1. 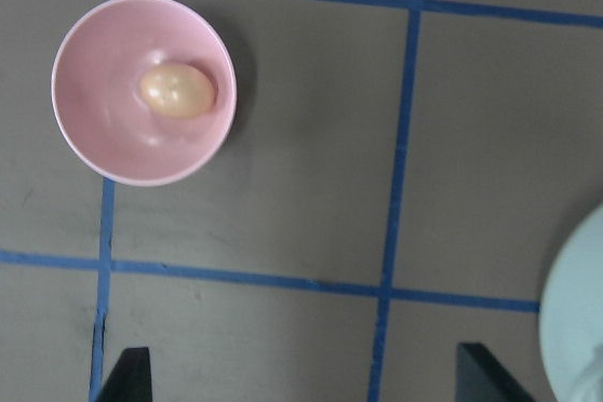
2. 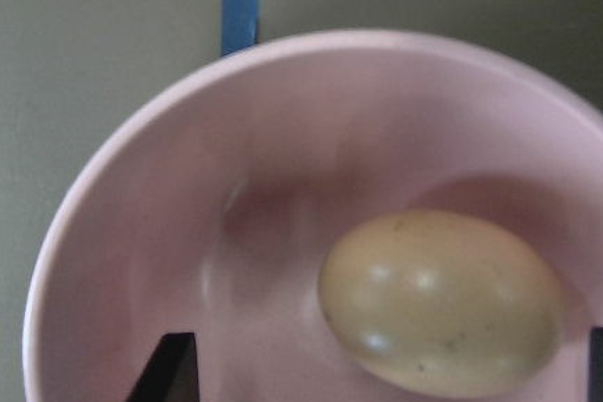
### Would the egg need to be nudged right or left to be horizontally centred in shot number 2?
left

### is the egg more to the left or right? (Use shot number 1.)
left

